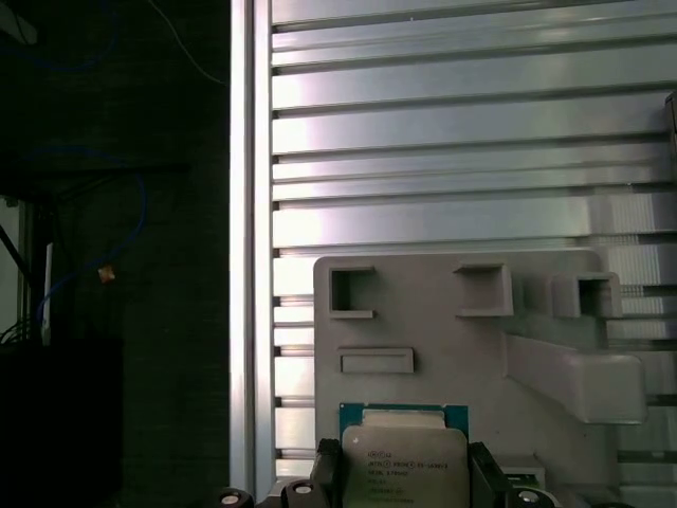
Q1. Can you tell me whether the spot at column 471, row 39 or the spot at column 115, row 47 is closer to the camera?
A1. Between the spot at column 471, row 39 and the spot at column 115, row 47, the one more in the foreground is the spot at column 471, row 39.

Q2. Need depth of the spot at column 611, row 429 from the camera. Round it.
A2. In camera coordinates, the spot at column 611, row 429 has a depth of 0.30 m.

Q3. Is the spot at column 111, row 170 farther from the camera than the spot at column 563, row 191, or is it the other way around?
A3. In terms of distance to the camera, between the spot at column 111, row 170 and the spot at column 563, row 191 the larger belongs to the spot at column 111, row 170.

